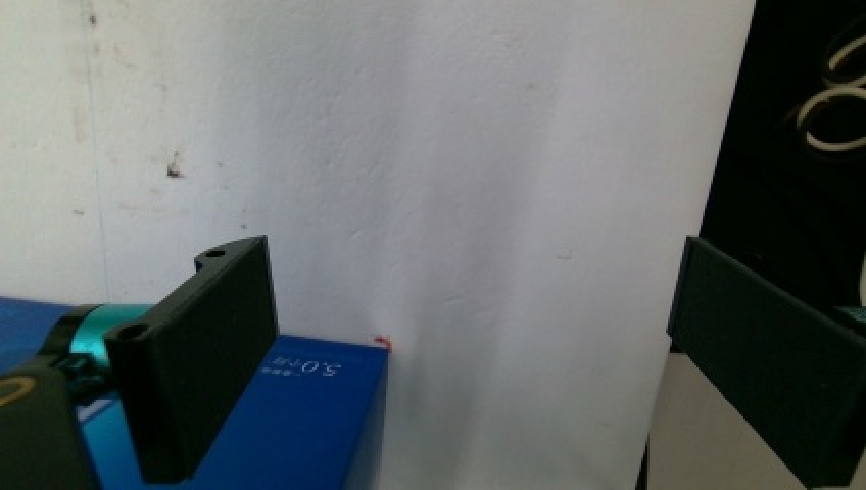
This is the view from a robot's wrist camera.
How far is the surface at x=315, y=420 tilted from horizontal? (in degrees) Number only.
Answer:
88
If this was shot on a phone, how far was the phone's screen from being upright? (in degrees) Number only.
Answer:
77
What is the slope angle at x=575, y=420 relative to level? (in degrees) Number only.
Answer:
0
